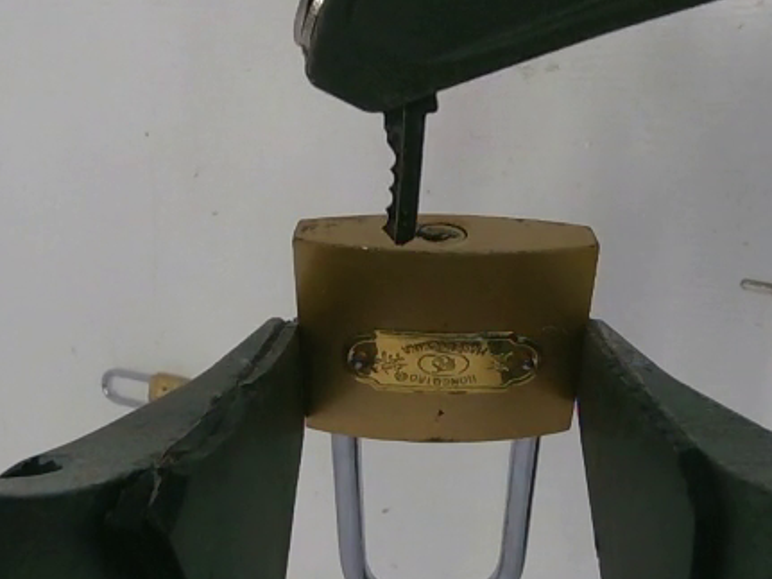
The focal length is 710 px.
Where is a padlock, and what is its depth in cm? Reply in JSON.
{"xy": [441, 337], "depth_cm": 13.4}
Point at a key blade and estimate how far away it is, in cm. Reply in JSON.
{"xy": [402, 122], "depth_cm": 10.8}
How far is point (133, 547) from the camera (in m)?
0.064
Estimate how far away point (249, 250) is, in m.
0.430
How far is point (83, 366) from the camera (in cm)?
49.8
